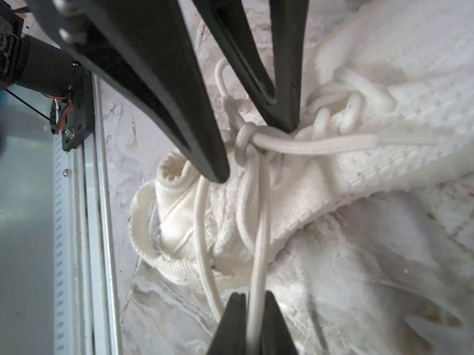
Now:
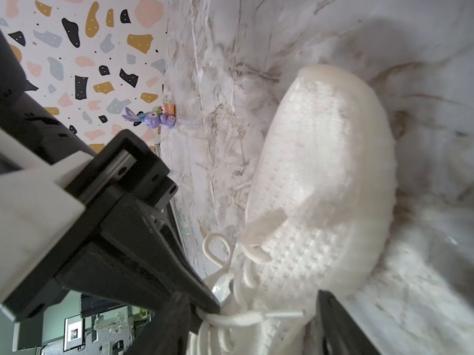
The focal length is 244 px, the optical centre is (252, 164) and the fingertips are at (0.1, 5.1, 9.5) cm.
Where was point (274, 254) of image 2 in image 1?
[408, 105]
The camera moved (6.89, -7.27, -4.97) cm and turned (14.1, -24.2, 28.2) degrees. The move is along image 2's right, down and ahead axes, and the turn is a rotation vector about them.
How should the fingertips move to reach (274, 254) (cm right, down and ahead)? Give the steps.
In image 1: (408, 105)
Lens distortion: small
Without the rotation = (408, 105) rotated by (-14.1, 24.2, -28.2) degrees = (531, 34)
Parallax in x = 531 - 274 = 257 px
Pixels from centre = 531 - 252 = 279 px
Depth = (focal length × move right - pixels from centre × move ahead) / parallax = (244 × 6.89 - 279 × (-4.97)) / 257 = (1681.16 - (-1386.63)) / 257 = 3067.79 / 257 = 11.9 cm
Right of the camera ≈ 1.1 cm
Down from the camera ≈ 4.1 cm
Offset = (right, down, depth) - fingertips = (1.1, 4.1, 11.9) - (0.1, 5.1, 9.5) = (1.0, -1.0, 2.4) cm
Is that point where the fingertips would close? no
